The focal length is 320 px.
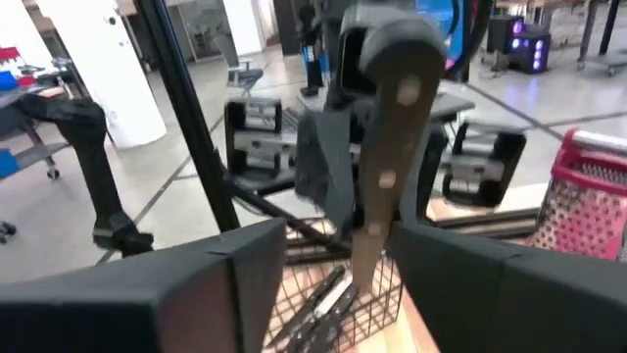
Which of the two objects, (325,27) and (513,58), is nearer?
(325,27)

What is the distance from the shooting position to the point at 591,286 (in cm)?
4.5

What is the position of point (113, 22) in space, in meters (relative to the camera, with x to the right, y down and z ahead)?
(-2.241, -1.734, 3.516)

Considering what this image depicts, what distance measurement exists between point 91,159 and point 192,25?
565.9 cm

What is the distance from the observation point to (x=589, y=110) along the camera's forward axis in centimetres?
310.3

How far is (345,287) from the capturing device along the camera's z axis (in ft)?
2.02

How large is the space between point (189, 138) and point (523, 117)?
3.61m

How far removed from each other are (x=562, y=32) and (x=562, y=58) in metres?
0.35

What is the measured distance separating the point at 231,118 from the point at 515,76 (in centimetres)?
517.0

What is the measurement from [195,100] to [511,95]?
4.20 metres

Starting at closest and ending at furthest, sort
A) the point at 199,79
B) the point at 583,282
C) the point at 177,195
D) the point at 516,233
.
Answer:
the point at 583,282, the point at 516,233, the point at 177,195, the point at 199,79

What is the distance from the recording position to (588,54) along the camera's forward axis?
4192 millimetres

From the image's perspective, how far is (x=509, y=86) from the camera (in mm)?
4023

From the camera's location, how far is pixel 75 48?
3.46 m

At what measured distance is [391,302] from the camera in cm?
58.4

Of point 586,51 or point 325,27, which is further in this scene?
point 586,51

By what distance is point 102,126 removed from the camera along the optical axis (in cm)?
58.9

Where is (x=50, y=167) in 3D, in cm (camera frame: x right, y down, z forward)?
(-313.9, -12.0, 375.1)

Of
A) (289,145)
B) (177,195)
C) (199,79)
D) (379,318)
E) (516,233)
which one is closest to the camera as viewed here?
(289,145)

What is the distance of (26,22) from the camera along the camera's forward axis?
406.2 centimetres

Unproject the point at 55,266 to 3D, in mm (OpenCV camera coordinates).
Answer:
(-1927, 663, 2347)

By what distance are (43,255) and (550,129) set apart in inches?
176.53

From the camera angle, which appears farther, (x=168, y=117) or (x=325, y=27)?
(x=168, y=117)
